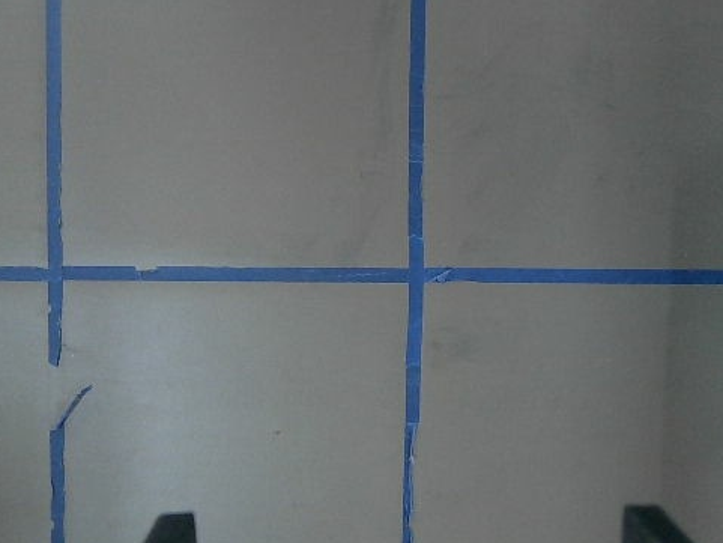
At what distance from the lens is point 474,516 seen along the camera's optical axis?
48.7cm

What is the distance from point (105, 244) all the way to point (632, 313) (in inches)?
14.29

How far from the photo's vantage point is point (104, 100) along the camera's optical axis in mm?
466

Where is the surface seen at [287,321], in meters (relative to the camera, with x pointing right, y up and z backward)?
(-0.051, -0.034, -0.477)

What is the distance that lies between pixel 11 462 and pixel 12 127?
0.759 feet

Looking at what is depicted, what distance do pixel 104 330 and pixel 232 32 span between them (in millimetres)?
220

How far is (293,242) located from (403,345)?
10.3cm

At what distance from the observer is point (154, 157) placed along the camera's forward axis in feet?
1.539

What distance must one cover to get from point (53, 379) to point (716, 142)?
18.94 inches

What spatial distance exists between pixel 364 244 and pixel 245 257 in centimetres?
8.2

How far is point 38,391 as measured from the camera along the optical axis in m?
0.480

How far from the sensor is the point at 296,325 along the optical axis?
478 millimetres

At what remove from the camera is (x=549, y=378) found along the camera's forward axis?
48.1 centimetres

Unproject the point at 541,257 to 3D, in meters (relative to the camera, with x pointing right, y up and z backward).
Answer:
(0.123, 0.009, -0.475)

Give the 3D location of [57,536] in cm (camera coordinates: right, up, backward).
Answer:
(-21.3, -18.6, -48.7)

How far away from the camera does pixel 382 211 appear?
1.550ft

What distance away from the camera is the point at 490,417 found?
0.482 metres

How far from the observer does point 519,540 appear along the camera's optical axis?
488 mm
